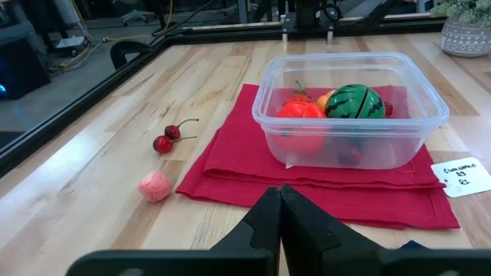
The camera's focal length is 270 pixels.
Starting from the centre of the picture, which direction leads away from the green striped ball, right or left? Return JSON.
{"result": "left"}
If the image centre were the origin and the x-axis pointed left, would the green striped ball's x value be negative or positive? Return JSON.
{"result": "negative"}
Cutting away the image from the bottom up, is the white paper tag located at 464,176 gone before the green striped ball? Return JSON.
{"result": "yes"}
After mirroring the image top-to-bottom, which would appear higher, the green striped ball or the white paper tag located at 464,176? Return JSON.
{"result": "the white paper tag"}
